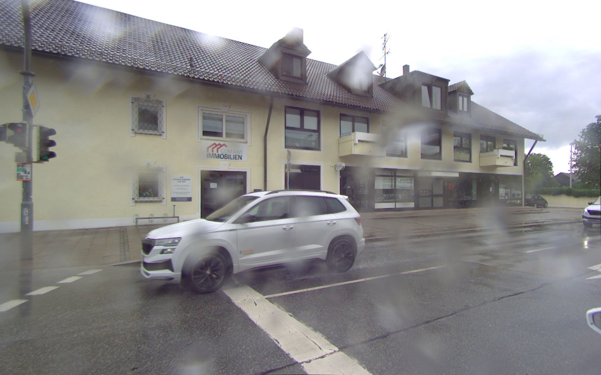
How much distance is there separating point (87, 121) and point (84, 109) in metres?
0.47

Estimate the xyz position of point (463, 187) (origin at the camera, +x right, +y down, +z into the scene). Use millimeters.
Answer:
(16605, -188, 31901)

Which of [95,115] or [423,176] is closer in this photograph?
[95,115]

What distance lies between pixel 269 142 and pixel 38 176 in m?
9.17

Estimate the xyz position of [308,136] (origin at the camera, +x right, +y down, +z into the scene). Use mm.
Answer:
(338, -2812, 16992)

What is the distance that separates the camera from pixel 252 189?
49.5ft

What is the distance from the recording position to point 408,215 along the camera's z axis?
58.5 feet

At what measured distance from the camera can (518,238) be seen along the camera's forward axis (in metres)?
10.2

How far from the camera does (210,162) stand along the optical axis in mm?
14126

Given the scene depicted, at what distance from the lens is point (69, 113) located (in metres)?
11.6

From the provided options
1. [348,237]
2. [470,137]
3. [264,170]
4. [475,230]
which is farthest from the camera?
[470,137]

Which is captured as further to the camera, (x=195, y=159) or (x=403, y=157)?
(x=403, y=157)

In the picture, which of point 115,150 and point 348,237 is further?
point 115,150

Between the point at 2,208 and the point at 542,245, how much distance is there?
1752 cm

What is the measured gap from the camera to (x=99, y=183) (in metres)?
12.0

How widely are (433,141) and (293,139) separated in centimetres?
1199

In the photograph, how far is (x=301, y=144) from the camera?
1654cm

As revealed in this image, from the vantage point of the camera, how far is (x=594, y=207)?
15.3 m

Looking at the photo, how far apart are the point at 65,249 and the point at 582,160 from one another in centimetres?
5087

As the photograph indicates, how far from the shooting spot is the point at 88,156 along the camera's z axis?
11.8 metres

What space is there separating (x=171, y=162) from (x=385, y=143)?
42.3 ft

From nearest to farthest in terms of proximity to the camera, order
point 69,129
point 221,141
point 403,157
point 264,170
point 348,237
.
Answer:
point 348,237, point 69,129, point 221,141, point 264,170, point 403,157

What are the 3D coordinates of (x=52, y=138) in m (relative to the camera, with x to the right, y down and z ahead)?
(-9.19, -1.80, 11.31)
